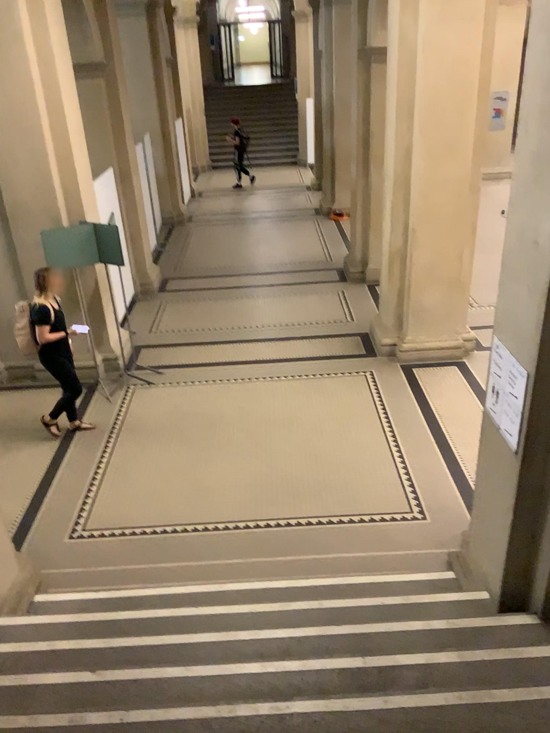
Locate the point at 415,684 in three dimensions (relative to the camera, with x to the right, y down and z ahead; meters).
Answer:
(0.62, 1.42, 2.66)

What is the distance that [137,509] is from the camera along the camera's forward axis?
193 inches

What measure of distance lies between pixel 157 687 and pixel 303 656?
69 centimetres

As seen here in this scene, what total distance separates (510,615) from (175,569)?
2.15m

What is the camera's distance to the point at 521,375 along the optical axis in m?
2.94

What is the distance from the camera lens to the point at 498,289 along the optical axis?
121 inches

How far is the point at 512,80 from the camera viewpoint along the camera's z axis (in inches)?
107

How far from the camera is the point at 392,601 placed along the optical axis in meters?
3.52

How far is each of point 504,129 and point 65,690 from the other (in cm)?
322

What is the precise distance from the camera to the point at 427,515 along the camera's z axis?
4609 mm

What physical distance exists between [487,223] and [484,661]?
6.84ft

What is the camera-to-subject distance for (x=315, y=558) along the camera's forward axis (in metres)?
4.23

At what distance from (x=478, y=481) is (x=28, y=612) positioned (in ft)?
8.87

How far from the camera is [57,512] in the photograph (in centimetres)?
488

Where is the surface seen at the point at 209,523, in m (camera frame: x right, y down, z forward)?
(-0.50, 1.27, 4.69)

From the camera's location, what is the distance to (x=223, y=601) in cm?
360

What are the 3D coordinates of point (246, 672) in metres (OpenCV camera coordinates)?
(-0.13, 1.44, 2.79)
